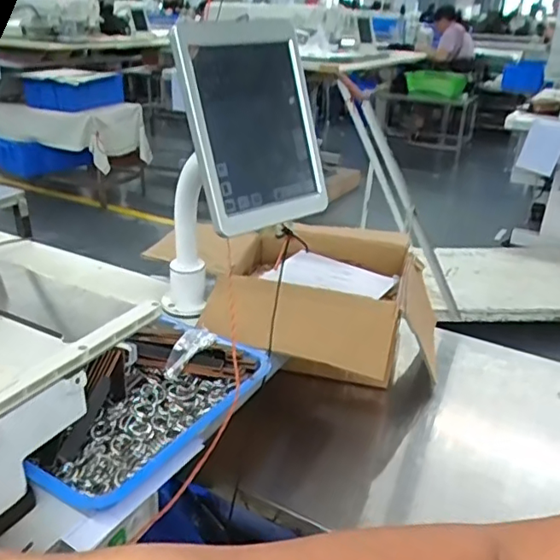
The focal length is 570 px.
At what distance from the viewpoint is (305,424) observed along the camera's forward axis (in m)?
0.834

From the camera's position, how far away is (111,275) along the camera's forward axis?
0.940 m

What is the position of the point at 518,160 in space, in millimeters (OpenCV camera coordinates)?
(1024, -515, 2434)

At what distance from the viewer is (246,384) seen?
2.054 ft

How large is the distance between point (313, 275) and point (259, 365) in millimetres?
303

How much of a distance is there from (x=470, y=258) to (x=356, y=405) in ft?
5.540

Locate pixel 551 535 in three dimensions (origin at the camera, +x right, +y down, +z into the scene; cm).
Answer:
(13.5, 12.7, 28.1)

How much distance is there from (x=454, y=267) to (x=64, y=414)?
2.037 meters

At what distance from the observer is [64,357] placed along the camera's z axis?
506mm

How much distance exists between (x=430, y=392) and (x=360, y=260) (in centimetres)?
26.6

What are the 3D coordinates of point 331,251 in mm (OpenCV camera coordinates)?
(93, -51, 1020)

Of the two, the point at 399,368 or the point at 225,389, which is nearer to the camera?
the point at 225,389

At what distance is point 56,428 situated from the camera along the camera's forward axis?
1.666 feet

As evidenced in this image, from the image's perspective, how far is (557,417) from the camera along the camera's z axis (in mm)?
825

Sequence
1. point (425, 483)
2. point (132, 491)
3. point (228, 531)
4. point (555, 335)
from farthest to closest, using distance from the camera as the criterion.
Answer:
point (555, 335), point (228, 531), point (425, 483), point (132, 491)

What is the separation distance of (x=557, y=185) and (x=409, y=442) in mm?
2212

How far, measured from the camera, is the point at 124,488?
1.660 ft

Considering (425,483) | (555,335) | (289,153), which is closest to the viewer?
(289,153)

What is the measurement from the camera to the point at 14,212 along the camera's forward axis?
1.745 metres

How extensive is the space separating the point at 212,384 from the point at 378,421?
0.292 meters

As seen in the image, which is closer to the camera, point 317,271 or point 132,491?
point 132,491

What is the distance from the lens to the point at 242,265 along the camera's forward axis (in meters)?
0.949
